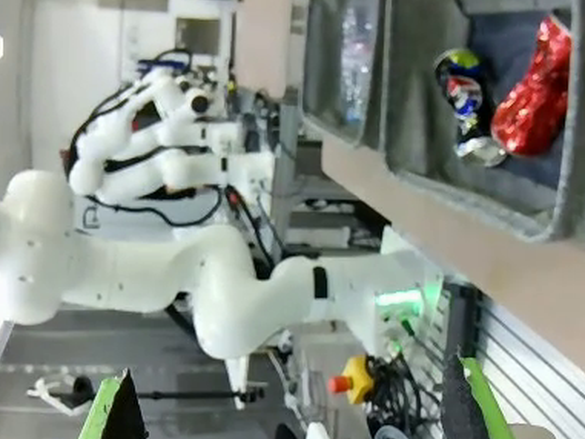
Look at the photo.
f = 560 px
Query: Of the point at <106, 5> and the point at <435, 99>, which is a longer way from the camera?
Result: point at <106, 5>
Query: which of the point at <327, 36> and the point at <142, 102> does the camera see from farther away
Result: point at <142, 102>
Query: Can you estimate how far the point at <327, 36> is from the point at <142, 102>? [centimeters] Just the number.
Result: 126.4
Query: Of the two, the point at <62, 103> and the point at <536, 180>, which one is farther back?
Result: point at <62, 103>
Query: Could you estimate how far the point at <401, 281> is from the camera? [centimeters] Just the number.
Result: 95.7
